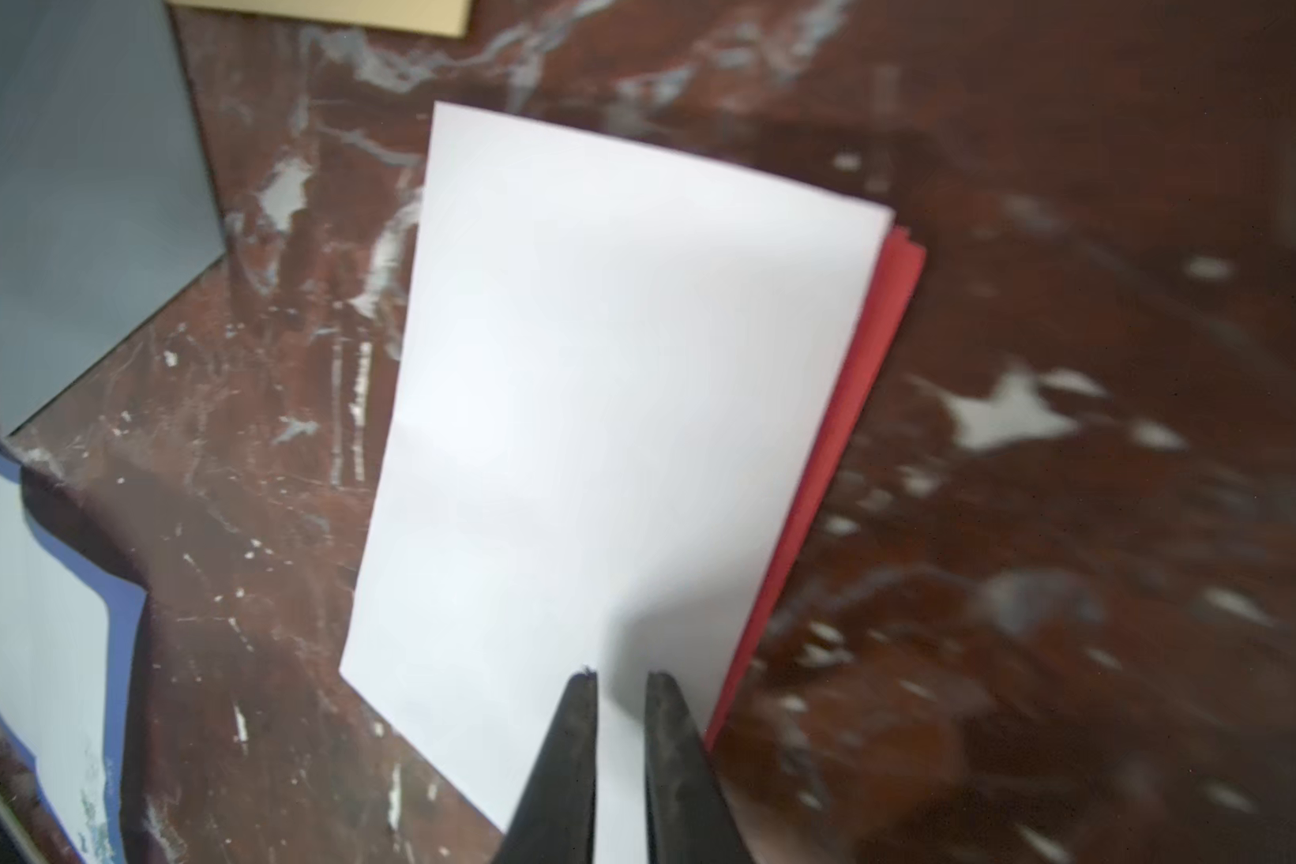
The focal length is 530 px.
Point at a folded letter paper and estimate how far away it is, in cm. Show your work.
Location: (615, 410)
Opposite edges: (530, 765), (685, 154)
Span in the image = sqrt((685 - 530)**2 + (765 - 154)**2) = 630 px
Real span ~ 11.5 cm
Distance from the camera = focal length * real span / span in the image = 530 * 11.5 / 630 = 9.7 cm
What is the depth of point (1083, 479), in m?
0.066
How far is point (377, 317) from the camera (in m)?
0.122
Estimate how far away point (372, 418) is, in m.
0.127
